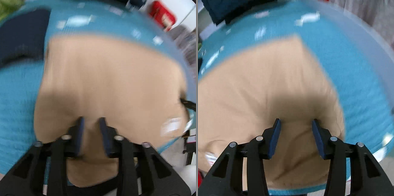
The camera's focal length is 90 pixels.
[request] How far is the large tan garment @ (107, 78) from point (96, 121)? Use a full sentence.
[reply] The vector from the large tan garment @ (107, 78) to point (96, 121) has a length of 0.074 meters.
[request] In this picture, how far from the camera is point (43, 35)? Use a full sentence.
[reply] From where the picture was taken, point (43, 35) is about 0.156 meters away.
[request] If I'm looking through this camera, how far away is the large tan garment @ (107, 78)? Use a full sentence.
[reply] In this image, the depth of the large tan garment @ (107, 78) is roughly 0.157 meters.
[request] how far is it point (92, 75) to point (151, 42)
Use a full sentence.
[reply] distance from point (92, 75) to point (151, 42) is roughly 0.431 meters
